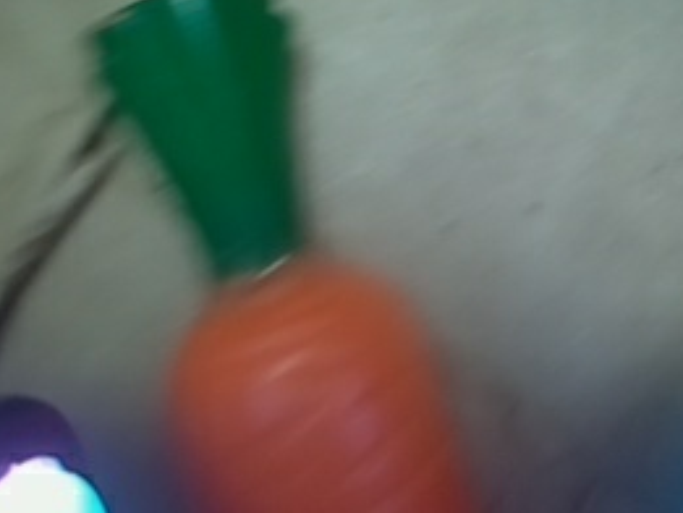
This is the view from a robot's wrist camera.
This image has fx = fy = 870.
What depth does the camera see the spot at (660, 249) at? Tell me briefly.
0.106m from the camera.
Between the spot at (202, 291) and the spot at (501, 210), what's the distance? Tell me briefly.
Roughly 0.039m.
From the camera, how far is the spot at (90, 9)? Tell me briefly.
Looks like 0.111m.
does the camera sit more than 0.2m from the spot at (79, 257)
Nope.
So how far away from us is the spot at (202, 291) in this picture? Tell me briefly.
The depth is 0.113m.
Depth of the spot at (430, 441) from the viewer? Tell me briefly.
I'd estimate 0.093m.
